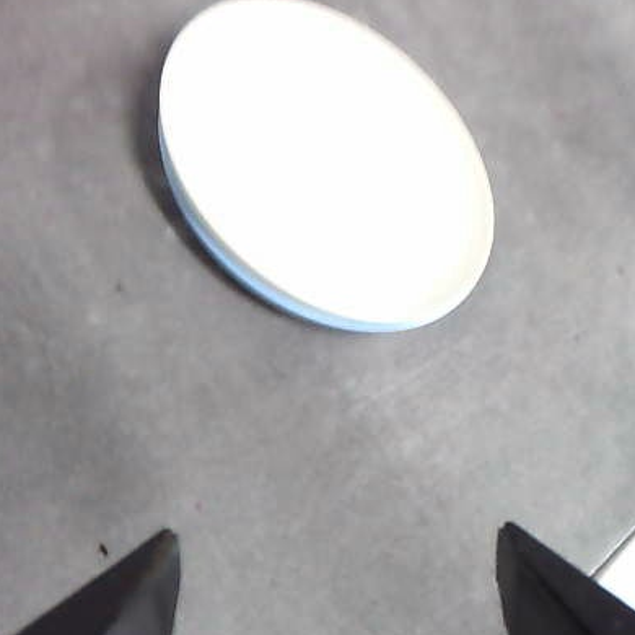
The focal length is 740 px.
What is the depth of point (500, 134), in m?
0.53
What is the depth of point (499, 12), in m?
0.59
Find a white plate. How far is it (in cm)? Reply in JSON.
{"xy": [326, 160], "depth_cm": 44.8}
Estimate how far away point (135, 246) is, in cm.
36.6
